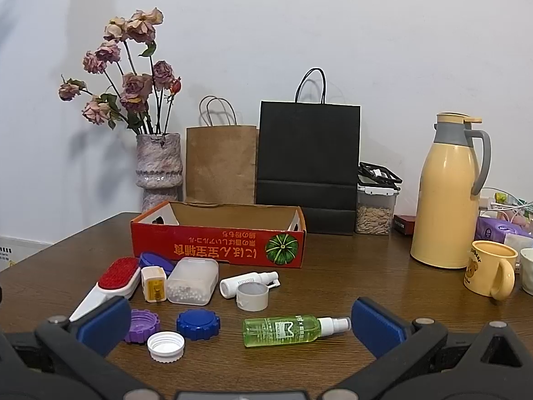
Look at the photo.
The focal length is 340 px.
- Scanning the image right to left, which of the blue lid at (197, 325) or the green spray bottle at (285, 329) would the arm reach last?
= the blue lid
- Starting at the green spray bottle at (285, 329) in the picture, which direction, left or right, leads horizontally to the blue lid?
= left
